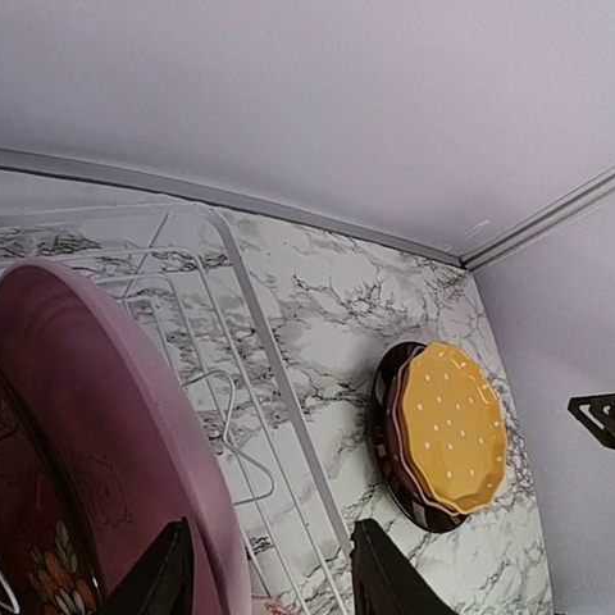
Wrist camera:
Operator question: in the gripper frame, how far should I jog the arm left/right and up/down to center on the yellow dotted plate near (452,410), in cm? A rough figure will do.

Right by 21cm / down by 19cm.

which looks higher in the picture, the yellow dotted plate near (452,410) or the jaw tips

The yellow dotted plate near (452,410).

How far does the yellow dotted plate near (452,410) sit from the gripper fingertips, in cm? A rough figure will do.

About 42cm.

